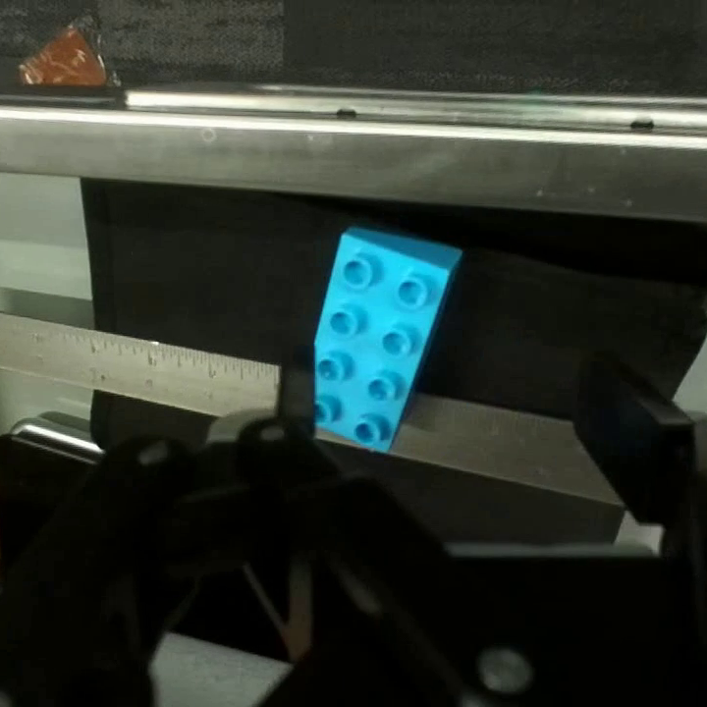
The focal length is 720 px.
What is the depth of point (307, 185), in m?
0.19
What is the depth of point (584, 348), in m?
0.23
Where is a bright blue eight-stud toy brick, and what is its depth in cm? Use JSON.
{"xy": [371, 345], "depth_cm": 22.4}
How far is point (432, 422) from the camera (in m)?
0.26
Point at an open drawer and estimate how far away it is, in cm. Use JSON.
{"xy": [381, 161], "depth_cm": 17.9}
